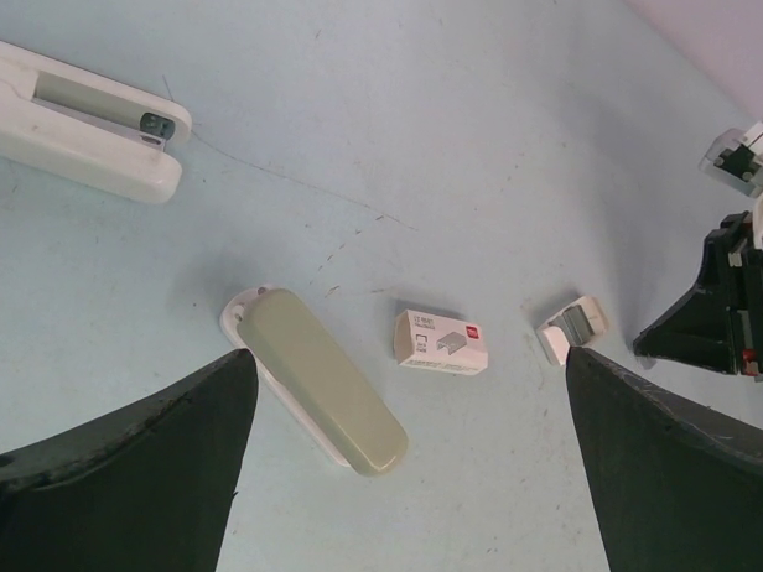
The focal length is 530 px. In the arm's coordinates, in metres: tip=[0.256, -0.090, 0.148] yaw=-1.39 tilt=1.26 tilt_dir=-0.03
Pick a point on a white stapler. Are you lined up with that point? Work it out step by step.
White stapler: pixel (21, 105)
Going straight down, the gripper lands at: (254, 411)
Offset right in the image ≈ -0.115 m
Offset up in the image ≈ 0.114 m
Image right, in the arm's axes = (cos(yaw), sin(yaw)) = (cos(-1.39), sin(-1.39)) = (0.180, -0.984)
Image up, in the arm's axes = (-sin(yaw), cos(yaw)) = (0.984, 0.180)
Move = offset right × image right + offset up × image up = -0.115 × (0.180, -0.984) + 0.114 × (0.984, 0.180) = (0.091, 0.134) m
New position = tip + move = (0.256, -0.090) + (0.091, 0.134) = (0.347, 0.044) m
Distance to move = √(0.091² + 0.134²) = 0.162 m
Lined up (within 0.02 m)? 0.162 ≥ 0.02, so no
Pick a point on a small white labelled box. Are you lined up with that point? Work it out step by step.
Small white labelled box: pixel (441, 346)
Going straight down, the gripper lands at: (254, 411)
Offset right in the image ≈ 0.098 m
Offset up in the image ≈ 0.041 m
Image right, in the arm's axes = (cos(yaw), sin(yaw)) = (cos(-1.39), sin(-1.39)) = (0.180, -0.984)
Image up, in the arm's axes = (-sin(yaw), cos(yaw)) = (0.984, 0.180)
Move = offset right × image right + offset up × image up = 0.098 × (0.180, -0.984) + 0.041 × (0.984, 0.180) = (0.058, -0.089) m
New position = tip + move = (0.256, -0.090) + (0.058, -0.089) = (0.314, -0.179) m
Distance to move = √(0.058² + (-0.089)²) = 0.106 m
Lined up (within 0.02 m)? 0.106 ≥ 0.02, so no
